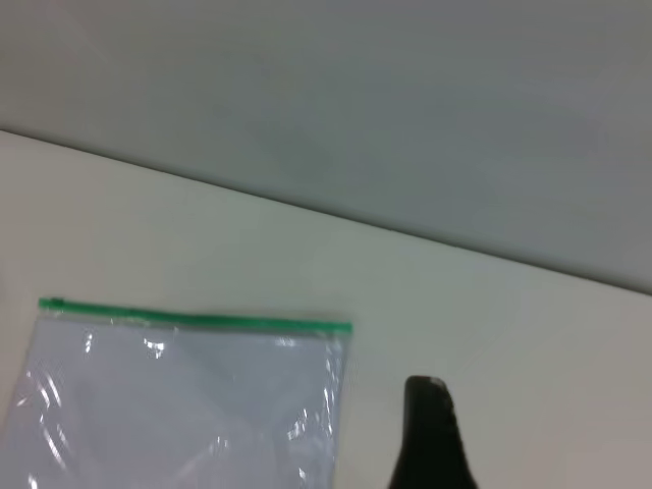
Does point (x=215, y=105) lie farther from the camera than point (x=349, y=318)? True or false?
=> False.
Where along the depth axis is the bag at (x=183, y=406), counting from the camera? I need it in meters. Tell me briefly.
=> I'd estimate 0.607 meters.
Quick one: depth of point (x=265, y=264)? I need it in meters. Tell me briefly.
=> Approximately 0.673 meters.
